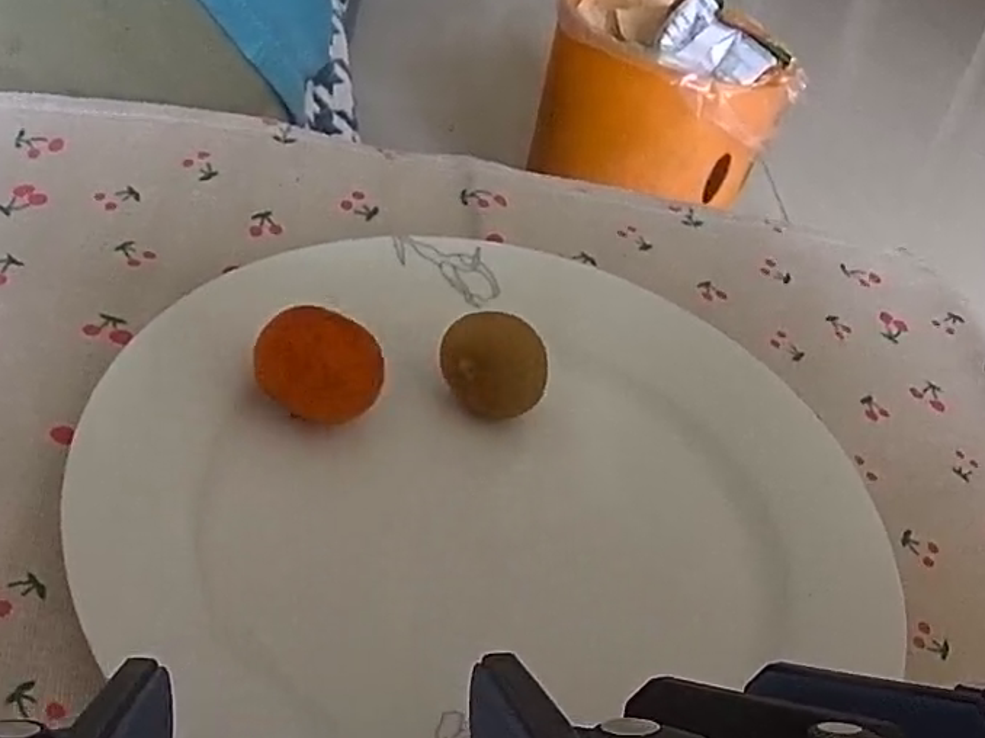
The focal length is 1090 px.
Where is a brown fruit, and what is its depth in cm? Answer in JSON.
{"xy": [490, 356], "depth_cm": 28.1}
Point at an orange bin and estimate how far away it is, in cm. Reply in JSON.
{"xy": [619, 121], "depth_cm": 74.6}
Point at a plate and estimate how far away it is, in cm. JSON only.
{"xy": [321, 586], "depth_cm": 24.0}
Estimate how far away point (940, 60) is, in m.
1.657
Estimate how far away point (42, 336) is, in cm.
29.2
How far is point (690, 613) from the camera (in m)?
0.249
